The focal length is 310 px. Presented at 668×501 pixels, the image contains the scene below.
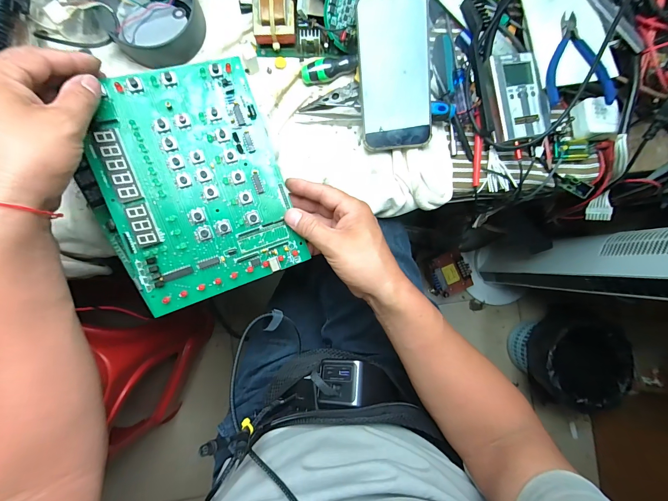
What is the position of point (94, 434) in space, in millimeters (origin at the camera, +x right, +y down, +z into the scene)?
(-192, 148, 250)

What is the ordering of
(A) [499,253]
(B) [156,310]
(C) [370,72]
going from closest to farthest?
(B) [156,310]
(C) [370,72]
(A) [499,253]

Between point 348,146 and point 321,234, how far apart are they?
0.141 metres

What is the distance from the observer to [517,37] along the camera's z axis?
39.1 centimetres

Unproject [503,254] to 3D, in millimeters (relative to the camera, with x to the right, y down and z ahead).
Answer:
(493, 11, 905)

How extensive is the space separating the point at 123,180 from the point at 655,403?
1.577 metres

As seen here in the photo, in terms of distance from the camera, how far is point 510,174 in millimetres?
396

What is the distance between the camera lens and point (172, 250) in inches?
11.74

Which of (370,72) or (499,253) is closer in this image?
(370,72)

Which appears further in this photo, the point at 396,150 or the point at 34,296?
the point at 396,150

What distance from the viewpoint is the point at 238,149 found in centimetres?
31.2

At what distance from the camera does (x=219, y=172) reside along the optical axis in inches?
12.12

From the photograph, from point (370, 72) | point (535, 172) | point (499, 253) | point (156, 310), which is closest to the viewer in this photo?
point (156, 310)

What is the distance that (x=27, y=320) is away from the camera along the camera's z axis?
0.216 m

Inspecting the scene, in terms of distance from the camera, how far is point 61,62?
24.2cm

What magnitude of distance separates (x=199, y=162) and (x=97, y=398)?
0.730 ft

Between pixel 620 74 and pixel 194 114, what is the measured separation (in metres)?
0.484

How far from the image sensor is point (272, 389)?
1.260 ft

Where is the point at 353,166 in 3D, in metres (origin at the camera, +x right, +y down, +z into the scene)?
(0.024, -0.104, 0.382)

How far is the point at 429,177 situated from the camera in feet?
1.231

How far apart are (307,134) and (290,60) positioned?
0.099 meters

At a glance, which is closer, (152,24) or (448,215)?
(152,24)

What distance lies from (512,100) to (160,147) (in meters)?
0.391
